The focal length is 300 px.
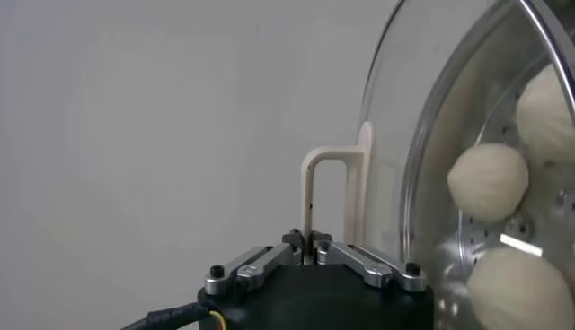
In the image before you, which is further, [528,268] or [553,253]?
[553,253]

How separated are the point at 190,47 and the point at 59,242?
49.3cm

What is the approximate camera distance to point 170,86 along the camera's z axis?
0.55m

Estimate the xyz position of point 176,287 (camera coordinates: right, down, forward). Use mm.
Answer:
(-234, 245, 602)

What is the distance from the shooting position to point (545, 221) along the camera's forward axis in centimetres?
23.9

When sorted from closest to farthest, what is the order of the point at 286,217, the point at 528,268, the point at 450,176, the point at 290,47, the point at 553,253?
the point at 528,268 < the point at 553,253 < the point at 450,176 < the point at 290,47 < the point at 286,217

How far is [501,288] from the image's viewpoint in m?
0.18

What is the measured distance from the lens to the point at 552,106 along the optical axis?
0.655 ft

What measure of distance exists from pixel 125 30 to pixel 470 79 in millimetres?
576

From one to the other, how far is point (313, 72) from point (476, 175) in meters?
0.32

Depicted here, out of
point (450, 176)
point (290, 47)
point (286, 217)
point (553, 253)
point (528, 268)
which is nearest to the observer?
point (528, 268)

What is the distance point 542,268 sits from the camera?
0.18m

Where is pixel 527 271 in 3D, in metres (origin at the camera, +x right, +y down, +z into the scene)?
(0.146, 0.064, 0.180)

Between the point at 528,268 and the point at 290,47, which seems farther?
the point at 290,47

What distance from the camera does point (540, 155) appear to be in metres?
0.22

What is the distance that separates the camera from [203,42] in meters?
0.53

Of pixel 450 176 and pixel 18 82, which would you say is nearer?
pixel 450 176

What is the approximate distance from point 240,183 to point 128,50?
32.6 centimetres

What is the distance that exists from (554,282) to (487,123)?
0.18m

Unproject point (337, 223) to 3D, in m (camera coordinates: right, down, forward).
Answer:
(0.089, 0.106, 0.559)

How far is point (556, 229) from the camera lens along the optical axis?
23.0cm

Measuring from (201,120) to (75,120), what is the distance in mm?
266

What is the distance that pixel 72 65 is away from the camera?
0.57m
